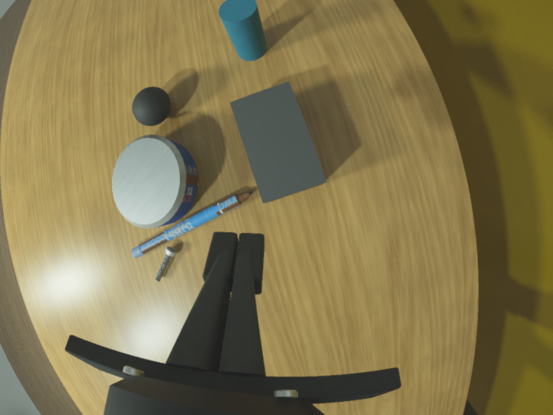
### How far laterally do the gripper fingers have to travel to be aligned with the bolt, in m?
0.097 m left.

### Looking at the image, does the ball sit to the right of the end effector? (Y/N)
N.

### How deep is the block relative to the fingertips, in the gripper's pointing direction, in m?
0.104 m.

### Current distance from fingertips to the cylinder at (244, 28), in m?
0.172 m.

